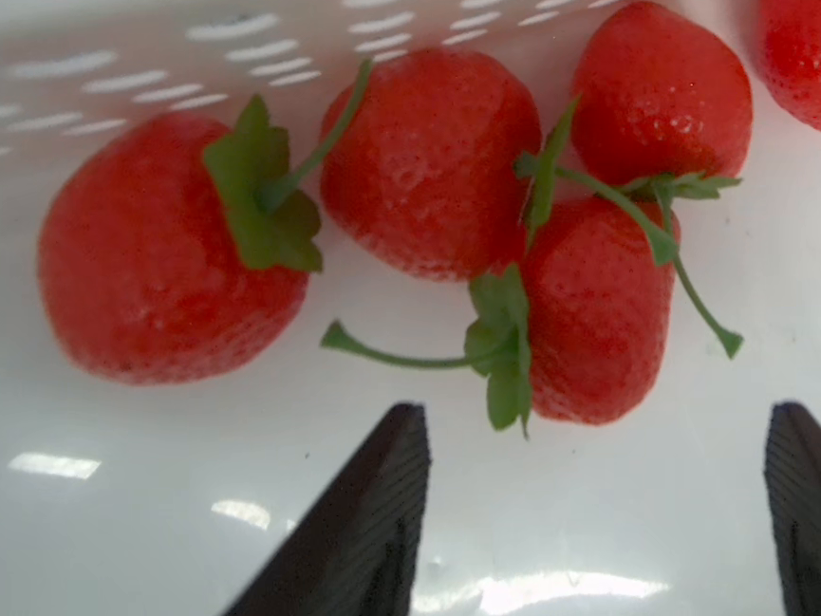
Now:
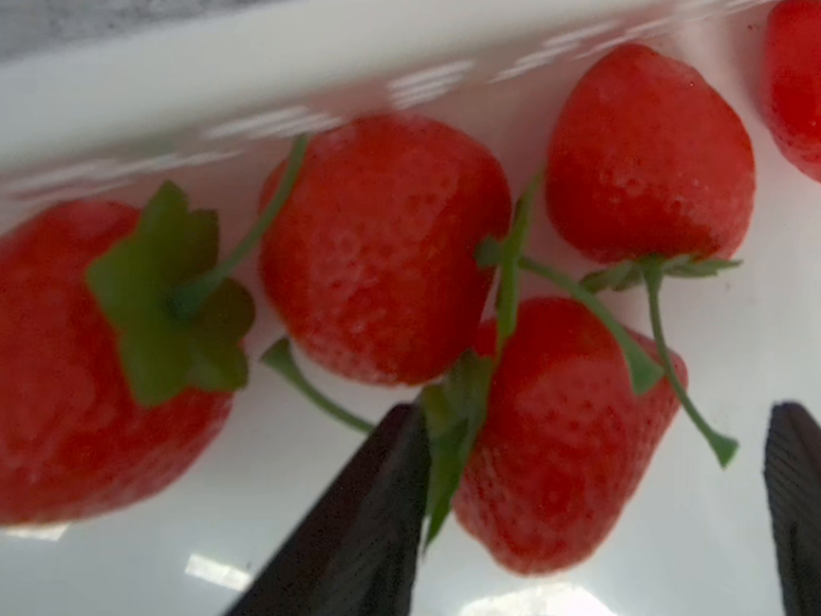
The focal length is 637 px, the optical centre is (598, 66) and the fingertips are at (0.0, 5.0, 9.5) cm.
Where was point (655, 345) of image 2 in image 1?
[671, 246]
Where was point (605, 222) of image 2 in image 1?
[624, 141]
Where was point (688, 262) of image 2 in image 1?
[695, 180]
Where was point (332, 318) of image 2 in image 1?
[400, 207]
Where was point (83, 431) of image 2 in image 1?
[198, 288]
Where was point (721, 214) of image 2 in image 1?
[724, 135]
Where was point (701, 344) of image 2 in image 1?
[706, 268]
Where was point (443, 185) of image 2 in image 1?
[490, 100]
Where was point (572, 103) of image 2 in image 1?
[593, 46]
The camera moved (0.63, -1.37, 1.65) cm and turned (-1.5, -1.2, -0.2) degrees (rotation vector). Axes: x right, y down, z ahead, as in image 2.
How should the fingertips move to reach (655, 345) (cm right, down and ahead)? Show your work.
In image 1: (671, 246)
Lens distortion: small
With the camera's turn undone = (671, 246) rotated by (1.5, 1.2, 0.2) degrees = (683, 229)
Shift in y = 229 - 345 = -116 px
Pixels from centre = 229 - 66 = 163 px
Depth = (focal length * move down - pixels from centre * move ahead) / shift = (637 * (-1.37) - 163 * 1.65) / (-116) = (-872.69 - 268.95) / (-116) = -1141.64 / (-116) = 9.8 cm
Right of the camera ≈ 0.9 cm
Down from the camera ≈ 4.0 cm
From the fingertips = (right, down, depth) - fingertips = (0.9, 4.0, 9.8) - (0.0, 5.0, 9.5) = (0.9, -1.0, 0.3) cm
Is that point where the fingertips would close? maybe
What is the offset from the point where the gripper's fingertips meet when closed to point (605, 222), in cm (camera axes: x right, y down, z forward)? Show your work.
In image 1: (624, 141)
Lens distortion: small
With the camera's turn undone = (624, 141) rotated by (1.5, 1.2, 0.2) degrees = (637, 124)
Shift in y = 124 - 222 = -98 px
Pixels from centre = 124 - 66 = 58 px
Depth = (focal length * move down - pixels from centre * move ahead) / shift = (637 * (-1.37) - 58 * 1.65) / (-98) = (-872.69 - 95.7) / (-98) = -968.39 / (-98) = 9.9 cm
Right of the camera = (x - centre x) * depth / focal length = (605 - 598) * 9.9 / 637 = 0.1 cm
Down from the camera = (y - centre y) * depth / focal length = (222 - 66) * 9.9 / 637 = 2.4 cm
From the fingertips = (right, down, depth) - fingertips = (0.1, 2.4, 9.9) - (0.0, 5.0, 9.5) = (0.1, -2.6, 0.4) cm
Is that point where the fingertips would close? no
